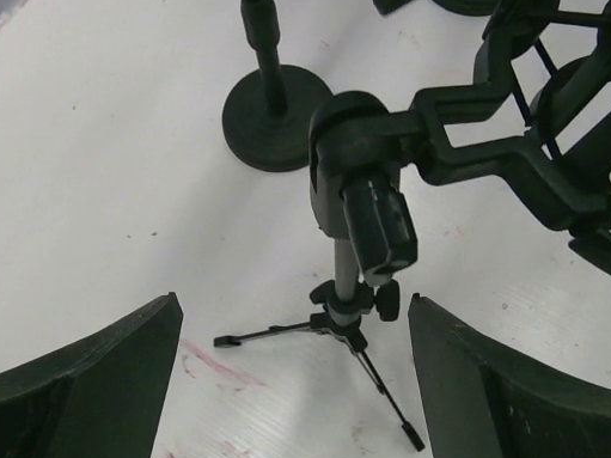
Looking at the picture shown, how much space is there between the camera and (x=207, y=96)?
1.540 feet

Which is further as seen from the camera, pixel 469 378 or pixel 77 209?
pixel 77 209

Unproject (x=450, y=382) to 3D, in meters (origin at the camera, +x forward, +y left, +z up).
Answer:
(0.105, -0.033, -0.035)

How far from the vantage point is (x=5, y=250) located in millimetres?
428

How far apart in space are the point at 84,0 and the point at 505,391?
59.3cm

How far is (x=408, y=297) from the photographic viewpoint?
38.9cm

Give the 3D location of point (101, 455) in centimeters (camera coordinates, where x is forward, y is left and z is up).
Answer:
(9.5, 4.2, -4.7)

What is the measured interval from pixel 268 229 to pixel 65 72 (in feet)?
0.916

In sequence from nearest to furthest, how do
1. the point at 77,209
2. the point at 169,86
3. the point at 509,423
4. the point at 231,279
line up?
the point at 509,423
the point at 231,279
the point at 77,209
the point at 169,86

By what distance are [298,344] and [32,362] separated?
301 millimetres

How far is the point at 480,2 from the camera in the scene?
1.547 ft

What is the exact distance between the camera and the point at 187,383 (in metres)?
0.377

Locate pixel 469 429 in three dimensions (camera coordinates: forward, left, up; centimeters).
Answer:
(9.2, -3.3, -4.1)

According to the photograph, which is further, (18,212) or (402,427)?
(18,212)

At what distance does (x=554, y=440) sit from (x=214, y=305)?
35.7 centimetres

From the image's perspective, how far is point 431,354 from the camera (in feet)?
0.401

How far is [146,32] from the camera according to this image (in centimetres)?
50.2

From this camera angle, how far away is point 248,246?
1.356 ft

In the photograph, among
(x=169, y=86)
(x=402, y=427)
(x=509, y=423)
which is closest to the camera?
(x=509, y=423)

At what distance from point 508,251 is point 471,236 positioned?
3.3 cm

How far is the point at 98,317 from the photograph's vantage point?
1.316ft

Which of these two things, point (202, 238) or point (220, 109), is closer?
point (202, 238)

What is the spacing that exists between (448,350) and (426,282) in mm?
295
